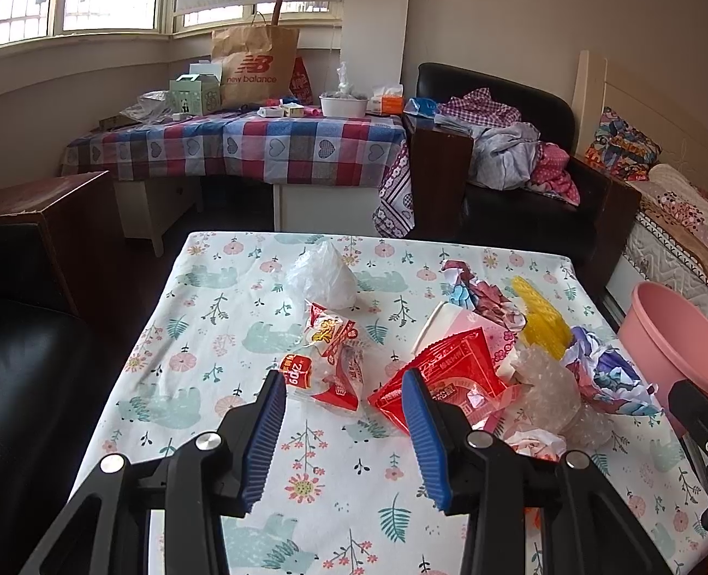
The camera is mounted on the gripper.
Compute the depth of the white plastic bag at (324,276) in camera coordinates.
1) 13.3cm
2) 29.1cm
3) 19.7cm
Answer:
2
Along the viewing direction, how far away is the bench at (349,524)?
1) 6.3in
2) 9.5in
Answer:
1
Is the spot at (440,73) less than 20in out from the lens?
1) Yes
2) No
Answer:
2
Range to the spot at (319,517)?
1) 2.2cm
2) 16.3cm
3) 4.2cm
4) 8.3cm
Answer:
2
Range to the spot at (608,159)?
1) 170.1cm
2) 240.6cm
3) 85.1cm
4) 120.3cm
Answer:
4
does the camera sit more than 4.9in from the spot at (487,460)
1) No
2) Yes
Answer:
1
